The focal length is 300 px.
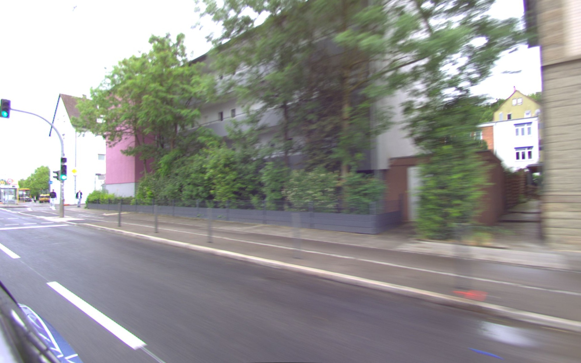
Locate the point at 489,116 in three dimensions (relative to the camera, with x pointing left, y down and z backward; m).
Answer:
(-5.80, -1.77, -8.62)

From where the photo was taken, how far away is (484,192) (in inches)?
308

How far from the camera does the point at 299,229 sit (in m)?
11.6

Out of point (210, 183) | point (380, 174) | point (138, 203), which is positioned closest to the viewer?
point (380, 174)

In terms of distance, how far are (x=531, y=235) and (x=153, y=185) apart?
1965 centimetres

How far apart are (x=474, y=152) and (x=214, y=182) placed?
1120 cm

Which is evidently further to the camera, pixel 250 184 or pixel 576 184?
pixel 250 184

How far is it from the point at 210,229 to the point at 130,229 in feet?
9.62

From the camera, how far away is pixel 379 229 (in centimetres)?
986

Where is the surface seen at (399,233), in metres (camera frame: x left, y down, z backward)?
(-3.75, 1.70, -9.96)

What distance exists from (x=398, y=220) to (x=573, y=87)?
5982 mm

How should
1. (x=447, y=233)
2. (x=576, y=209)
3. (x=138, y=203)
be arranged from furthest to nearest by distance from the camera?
(x=138, y=203) > (x=447, y=233) > (x=576, y=209)

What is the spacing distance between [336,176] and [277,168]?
3362mm

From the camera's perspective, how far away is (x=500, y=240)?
8.36 metres

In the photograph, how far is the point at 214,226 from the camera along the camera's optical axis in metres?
13.2

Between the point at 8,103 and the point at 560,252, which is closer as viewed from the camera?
the point at 560,252

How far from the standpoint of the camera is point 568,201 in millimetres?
7138

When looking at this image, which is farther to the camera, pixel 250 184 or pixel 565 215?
pixel 250 184

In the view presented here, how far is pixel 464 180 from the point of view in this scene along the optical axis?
319 inches

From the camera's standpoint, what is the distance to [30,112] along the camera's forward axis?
1733 cm

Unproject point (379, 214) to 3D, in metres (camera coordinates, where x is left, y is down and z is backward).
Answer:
(-3.07, 1.09, -9.94)

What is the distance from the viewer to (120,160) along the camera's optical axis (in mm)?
25243

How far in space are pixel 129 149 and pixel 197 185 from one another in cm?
1046
